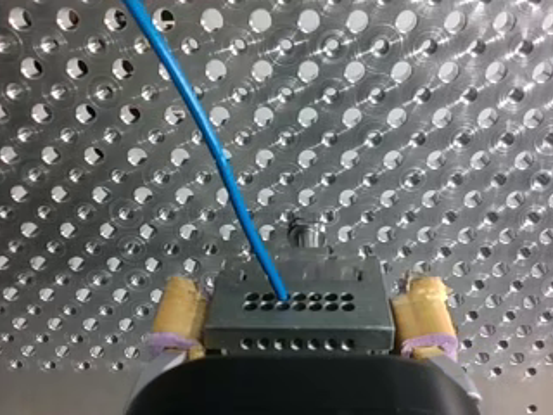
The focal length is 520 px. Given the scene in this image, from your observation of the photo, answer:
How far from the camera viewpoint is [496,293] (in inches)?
10.70

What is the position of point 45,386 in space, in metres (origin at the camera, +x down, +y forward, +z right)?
(0.108, 0.318, -0.139)

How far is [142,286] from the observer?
28.1 cm

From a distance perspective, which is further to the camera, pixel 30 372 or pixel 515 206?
pixel 30 372

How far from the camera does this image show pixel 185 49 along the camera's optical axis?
0.23 metres

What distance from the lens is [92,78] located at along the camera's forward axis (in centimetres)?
23.3

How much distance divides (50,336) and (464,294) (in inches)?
9.09

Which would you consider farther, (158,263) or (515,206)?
(158,263)

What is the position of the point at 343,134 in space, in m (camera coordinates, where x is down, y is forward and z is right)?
(-0.034, 0.238, 0.030)

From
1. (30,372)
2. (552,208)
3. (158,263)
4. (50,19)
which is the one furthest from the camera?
(30,372)

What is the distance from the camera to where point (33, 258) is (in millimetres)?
277

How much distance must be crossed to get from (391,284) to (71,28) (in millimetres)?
193

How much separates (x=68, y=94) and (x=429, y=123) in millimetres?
161

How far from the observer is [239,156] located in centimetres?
24.5

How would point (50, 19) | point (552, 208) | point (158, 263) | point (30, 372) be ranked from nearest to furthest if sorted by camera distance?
point (50, 19) → point (552, 208) → point (158, 263) → point (30, 372)

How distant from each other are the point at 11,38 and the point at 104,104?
0.146ft

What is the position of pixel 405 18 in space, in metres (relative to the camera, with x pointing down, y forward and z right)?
(-0.077, 0.214, 0.053)

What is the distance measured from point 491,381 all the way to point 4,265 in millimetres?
280

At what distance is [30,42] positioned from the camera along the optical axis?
8.95 inches

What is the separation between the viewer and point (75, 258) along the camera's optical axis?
276 millimetres

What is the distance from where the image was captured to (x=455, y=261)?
0.27 metres

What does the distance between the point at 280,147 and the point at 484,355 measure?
171 mm

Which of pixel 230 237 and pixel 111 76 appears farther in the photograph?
pixel 230 237
